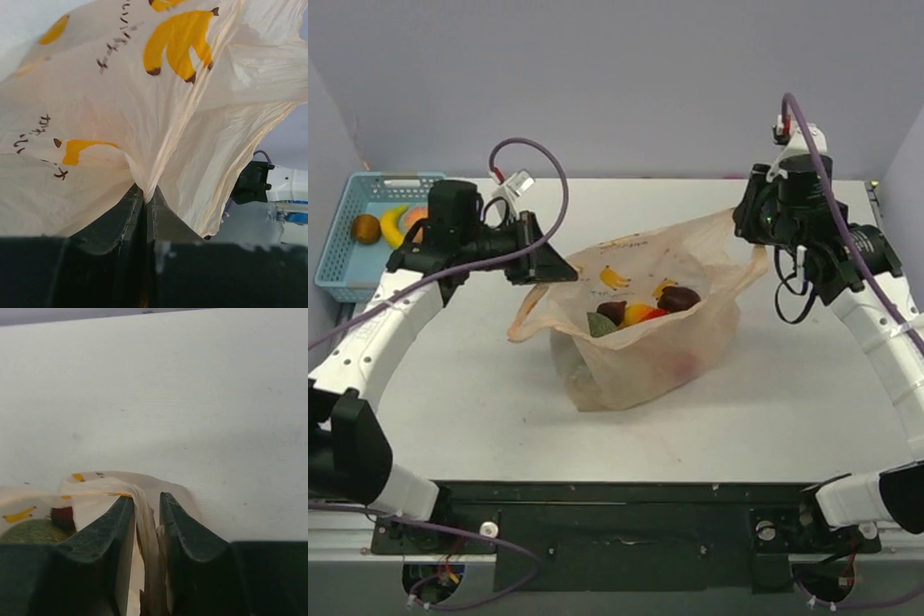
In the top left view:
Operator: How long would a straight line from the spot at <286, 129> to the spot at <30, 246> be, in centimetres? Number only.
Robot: 89.6
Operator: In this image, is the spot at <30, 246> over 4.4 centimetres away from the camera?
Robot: nope
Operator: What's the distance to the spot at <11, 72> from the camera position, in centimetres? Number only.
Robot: 33.9
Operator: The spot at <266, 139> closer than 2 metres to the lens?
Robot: yep
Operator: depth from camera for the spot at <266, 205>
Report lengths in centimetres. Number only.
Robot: 99.1
